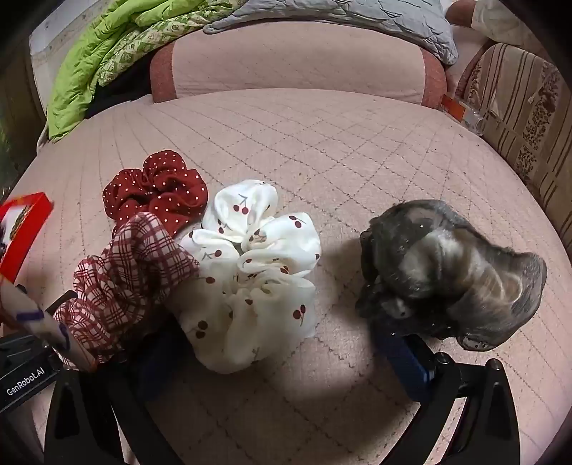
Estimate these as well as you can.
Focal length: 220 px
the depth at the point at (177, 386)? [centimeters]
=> Estimated at 8.4 centimeters.
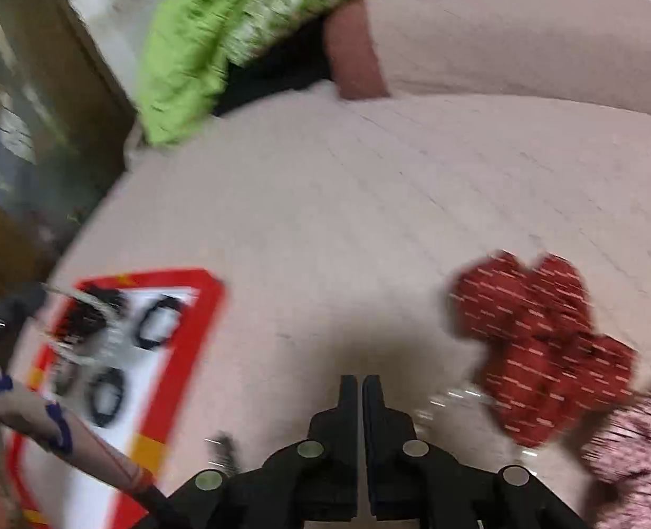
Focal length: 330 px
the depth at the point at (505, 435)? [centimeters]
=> Estimated at 11.7 centimeters.
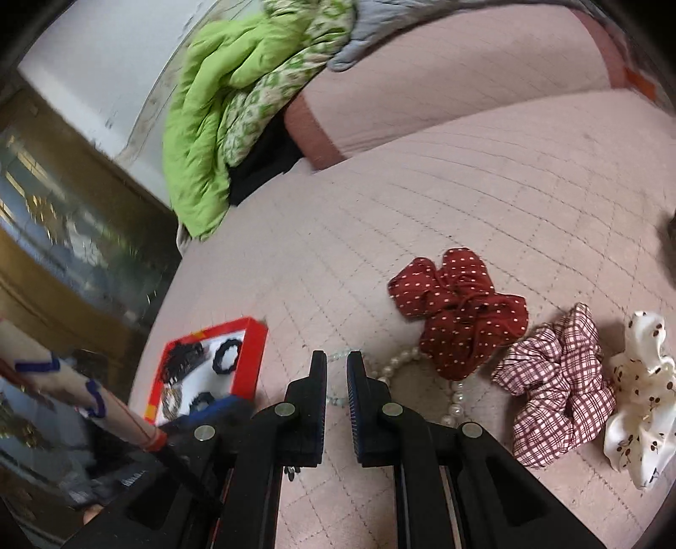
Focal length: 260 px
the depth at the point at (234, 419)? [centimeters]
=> Estimated at 15.2 centimeters.
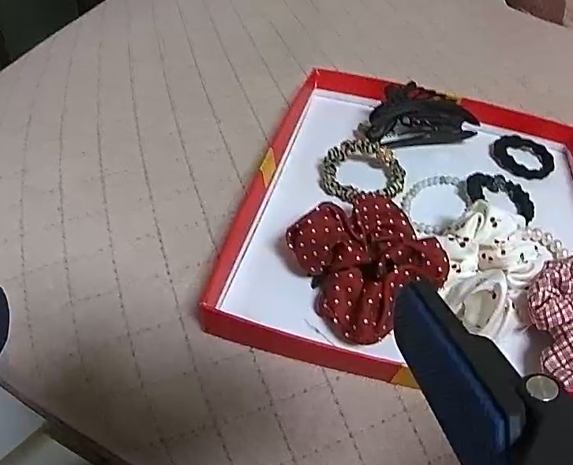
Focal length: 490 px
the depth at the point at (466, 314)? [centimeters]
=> Estimated at 26.6 centimeters.
